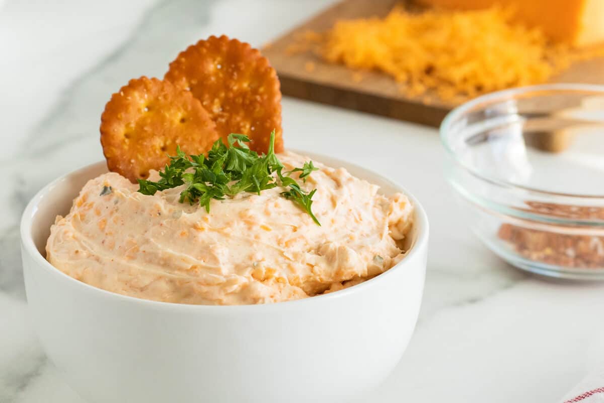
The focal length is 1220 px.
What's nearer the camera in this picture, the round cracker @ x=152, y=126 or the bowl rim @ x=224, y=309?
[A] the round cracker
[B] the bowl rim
[B] the bowl rim
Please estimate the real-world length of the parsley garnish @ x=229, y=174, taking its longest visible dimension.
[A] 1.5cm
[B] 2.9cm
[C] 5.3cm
[C] 5.3cm
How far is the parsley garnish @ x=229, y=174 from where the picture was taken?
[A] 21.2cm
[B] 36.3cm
[B] 36.3cm
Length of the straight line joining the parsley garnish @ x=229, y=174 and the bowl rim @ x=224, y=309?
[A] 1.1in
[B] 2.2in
[B] 2.2in
